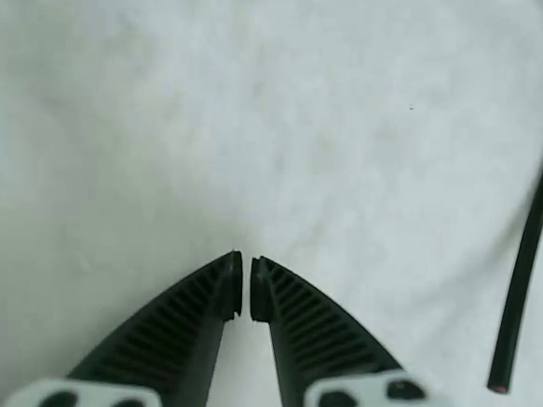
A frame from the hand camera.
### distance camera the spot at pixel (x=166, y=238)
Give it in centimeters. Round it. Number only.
15

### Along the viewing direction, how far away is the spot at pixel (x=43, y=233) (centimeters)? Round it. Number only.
14

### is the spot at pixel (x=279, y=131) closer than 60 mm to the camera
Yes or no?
No

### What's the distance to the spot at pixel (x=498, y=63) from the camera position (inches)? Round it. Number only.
7

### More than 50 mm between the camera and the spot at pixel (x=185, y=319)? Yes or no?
Yes

